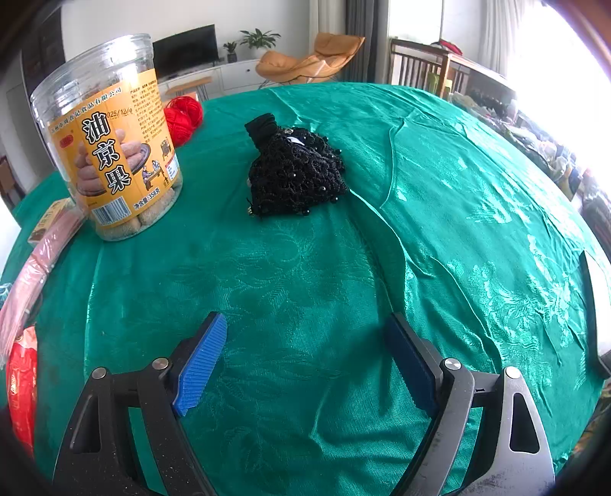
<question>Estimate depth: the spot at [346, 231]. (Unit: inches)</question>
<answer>6.3 inches from the camera.</answer>
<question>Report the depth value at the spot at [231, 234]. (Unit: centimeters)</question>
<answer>Its depth is about 16.3 centimeters.</answer>
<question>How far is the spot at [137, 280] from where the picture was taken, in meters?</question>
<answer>It's roughly 0.140 meters from the lens.</answer>
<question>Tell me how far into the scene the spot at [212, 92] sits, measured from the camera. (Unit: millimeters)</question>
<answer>Roughly 2131 millimeters.</answer>
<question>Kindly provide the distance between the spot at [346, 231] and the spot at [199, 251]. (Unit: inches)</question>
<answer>About 4.1 inches, straight-line.</answer>
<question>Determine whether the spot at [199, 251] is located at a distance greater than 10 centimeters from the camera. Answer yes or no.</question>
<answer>Yes.</answer>
